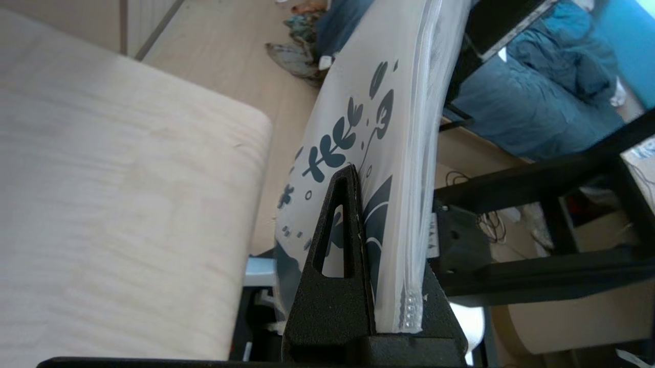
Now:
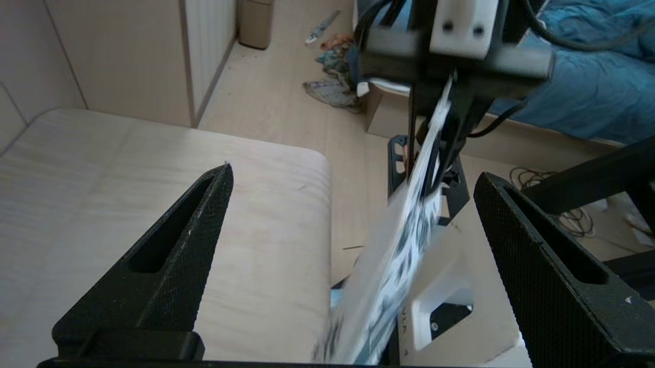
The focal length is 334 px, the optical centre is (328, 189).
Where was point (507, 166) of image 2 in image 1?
[446, 169]
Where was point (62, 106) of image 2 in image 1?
out of view
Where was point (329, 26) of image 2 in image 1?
out of view
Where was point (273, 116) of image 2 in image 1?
[227, 71]
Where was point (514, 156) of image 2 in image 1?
[455, 161]
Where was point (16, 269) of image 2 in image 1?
out of view
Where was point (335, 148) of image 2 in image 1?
[287, 118]
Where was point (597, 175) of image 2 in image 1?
[519, 183]
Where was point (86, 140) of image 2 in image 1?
out of view
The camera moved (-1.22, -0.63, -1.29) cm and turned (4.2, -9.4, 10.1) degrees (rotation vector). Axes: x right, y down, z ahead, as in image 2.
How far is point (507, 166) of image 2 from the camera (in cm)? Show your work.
Match in image 1: (446, 169)
Lens distortion: small
Corrected for the turn = (446, 169) rotated by (-4.2, 9.4, -10.1) degrees = (507, 166)
Shift in x = 507 − 507 = 0 px, too small to triangulate
Depth ≈ 169.9 cm
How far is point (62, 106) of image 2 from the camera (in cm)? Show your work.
Match in image 1: out of view, so can't triangulate
Depth ≈ 40.4 cm
